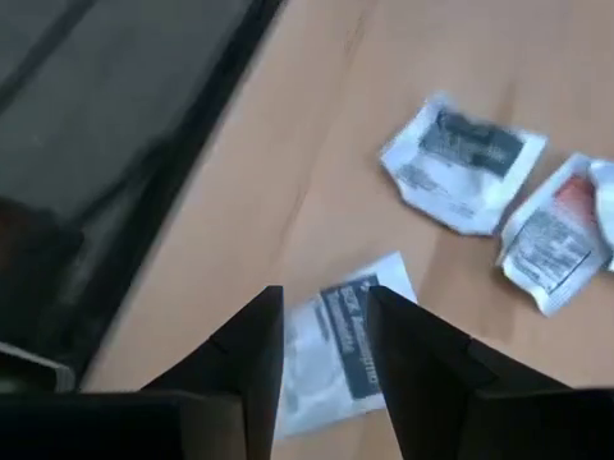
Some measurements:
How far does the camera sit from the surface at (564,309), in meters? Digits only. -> 0.137
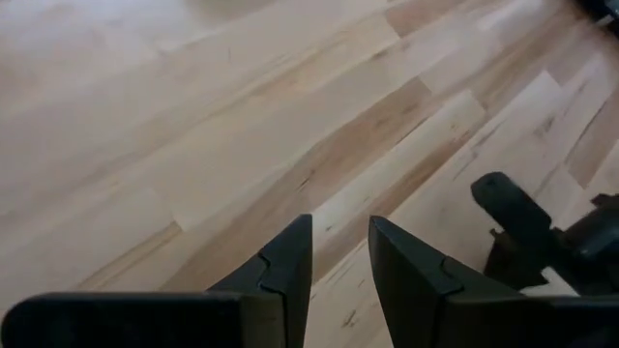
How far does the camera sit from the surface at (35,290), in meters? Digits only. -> 0.185
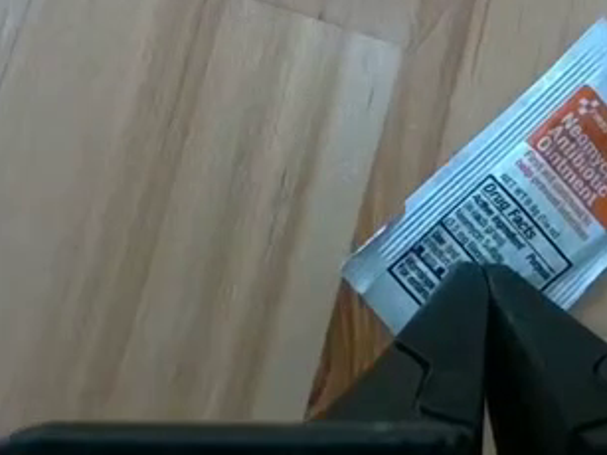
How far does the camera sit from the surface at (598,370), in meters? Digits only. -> 0.066
